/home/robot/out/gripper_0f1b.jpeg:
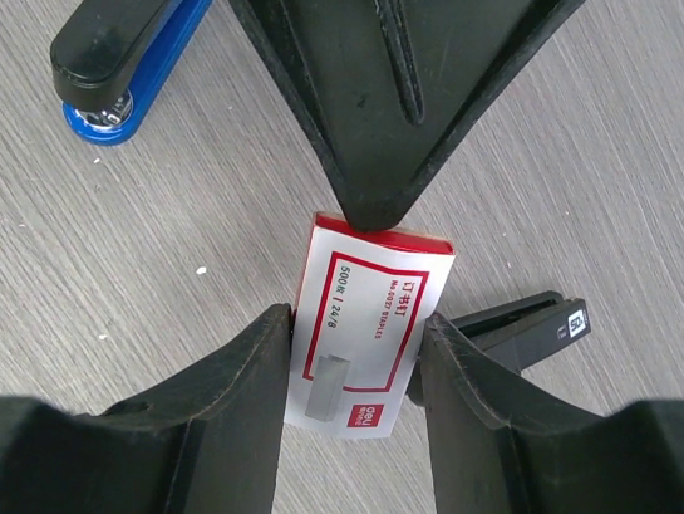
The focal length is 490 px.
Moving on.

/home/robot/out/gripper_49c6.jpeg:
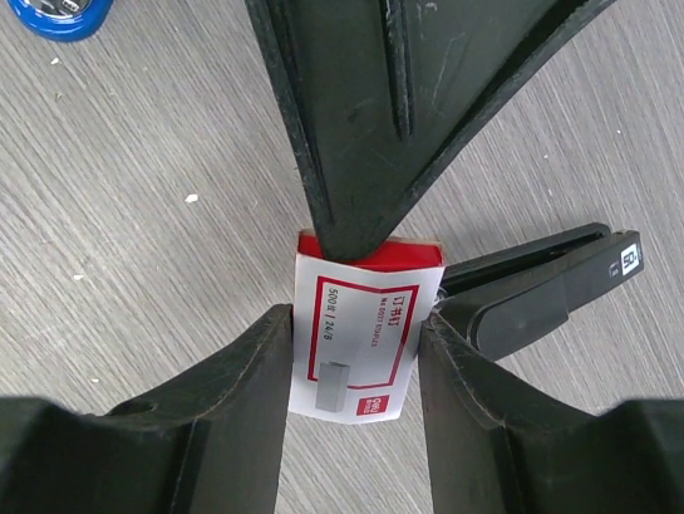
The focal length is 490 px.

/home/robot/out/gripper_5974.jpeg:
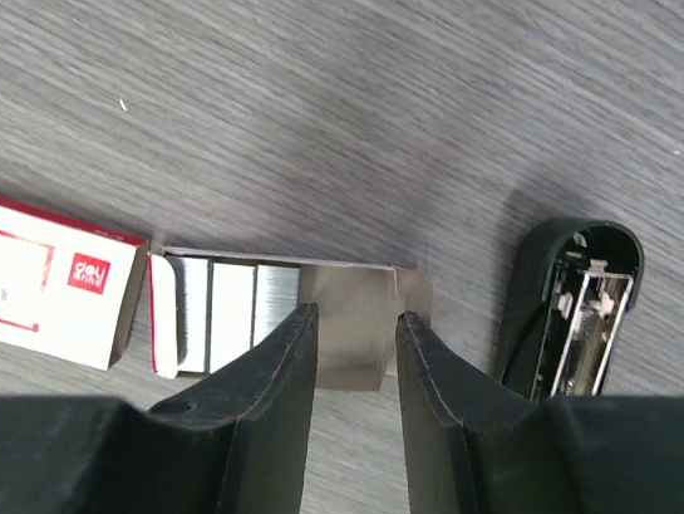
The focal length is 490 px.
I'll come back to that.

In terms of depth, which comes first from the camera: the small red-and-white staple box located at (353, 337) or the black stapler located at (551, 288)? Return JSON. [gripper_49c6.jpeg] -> {"answer": "small red-and-white staple box"}
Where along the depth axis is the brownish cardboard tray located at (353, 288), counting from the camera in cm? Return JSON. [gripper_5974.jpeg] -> {"answer_cm": 14.8}
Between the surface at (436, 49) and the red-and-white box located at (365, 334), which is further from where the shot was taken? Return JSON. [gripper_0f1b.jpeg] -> {"answer": "red-and-white box located at (365, 334)"}
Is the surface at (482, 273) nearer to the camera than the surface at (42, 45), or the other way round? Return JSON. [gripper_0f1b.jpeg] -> {"answer": "surface at (42, 45)"}
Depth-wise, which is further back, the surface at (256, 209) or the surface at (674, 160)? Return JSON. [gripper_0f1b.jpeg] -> {"answer": "surface at (674, 160)"}
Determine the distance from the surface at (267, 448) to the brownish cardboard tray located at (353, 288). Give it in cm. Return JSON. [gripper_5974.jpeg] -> {"answer_cm": 7.8}
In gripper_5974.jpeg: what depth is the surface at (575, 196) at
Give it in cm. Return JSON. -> {"answer_cm": 14.4}
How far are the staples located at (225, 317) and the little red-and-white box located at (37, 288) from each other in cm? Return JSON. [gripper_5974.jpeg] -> {"answer_cm": 5.2}
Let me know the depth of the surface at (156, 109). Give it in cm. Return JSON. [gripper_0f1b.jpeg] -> {"answer_cm": 27.9}
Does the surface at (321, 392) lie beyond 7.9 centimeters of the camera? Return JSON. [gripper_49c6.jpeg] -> {"answer": true}
